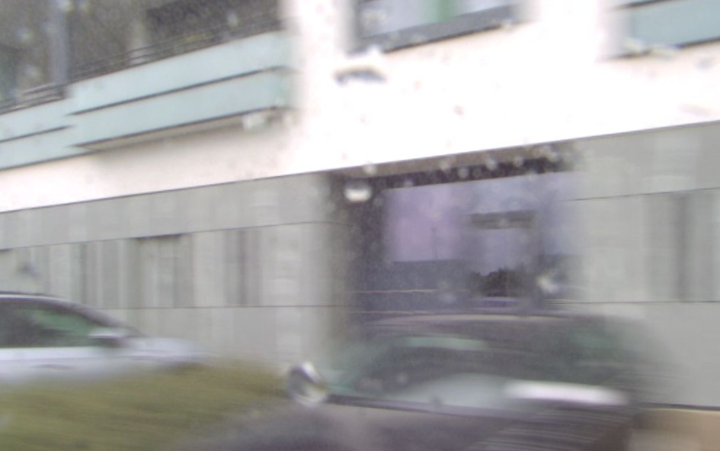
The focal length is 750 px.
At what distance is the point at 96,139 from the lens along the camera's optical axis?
14.1 metres

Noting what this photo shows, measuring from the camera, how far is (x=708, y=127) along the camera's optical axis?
868 centimetres

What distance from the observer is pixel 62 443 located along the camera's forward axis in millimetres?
4109

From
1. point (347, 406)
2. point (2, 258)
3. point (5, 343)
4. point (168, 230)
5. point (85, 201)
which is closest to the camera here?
point (347, 406)

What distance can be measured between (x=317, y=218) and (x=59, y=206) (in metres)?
6.48

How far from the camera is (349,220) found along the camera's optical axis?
40.2 ft

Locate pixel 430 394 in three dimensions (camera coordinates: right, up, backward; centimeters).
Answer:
(50, -114, -517)

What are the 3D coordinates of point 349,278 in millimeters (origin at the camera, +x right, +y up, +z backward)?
(-164, -831, -12204)

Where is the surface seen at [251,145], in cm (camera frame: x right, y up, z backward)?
(-178, 124, -1251)

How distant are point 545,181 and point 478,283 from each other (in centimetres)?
172

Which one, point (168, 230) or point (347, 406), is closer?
point (347, 406)

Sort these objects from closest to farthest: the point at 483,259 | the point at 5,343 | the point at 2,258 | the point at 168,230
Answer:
the point at 5,343 → the point at 483,259 → the point at 168,230 → the point at 2,258

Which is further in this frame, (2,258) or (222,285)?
(2,258)

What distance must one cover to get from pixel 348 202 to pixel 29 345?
21.1 ft

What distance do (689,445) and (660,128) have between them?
3.73m

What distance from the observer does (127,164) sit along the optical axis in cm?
1418

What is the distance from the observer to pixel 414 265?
1185cm

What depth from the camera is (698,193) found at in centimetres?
865

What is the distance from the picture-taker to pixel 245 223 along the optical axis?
12.5 metres

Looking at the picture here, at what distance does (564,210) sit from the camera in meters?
10.6

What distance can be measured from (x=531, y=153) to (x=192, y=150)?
6.01 metres

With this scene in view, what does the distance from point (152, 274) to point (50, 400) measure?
351 inches

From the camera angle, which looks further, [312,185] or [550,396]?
[312,185]
